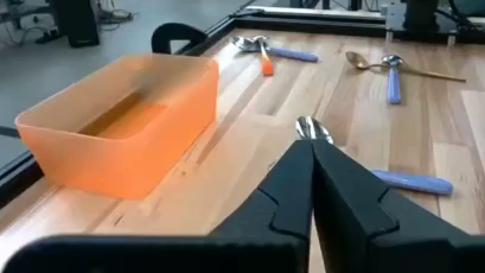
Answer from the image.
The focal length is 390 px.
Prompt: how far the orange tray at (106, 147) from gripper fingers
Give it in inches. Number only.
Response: 9.7

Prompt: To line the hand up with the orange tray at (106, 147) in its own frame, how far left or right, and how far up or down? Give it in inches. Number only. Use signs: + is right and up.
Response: [-5.8, -3.6]

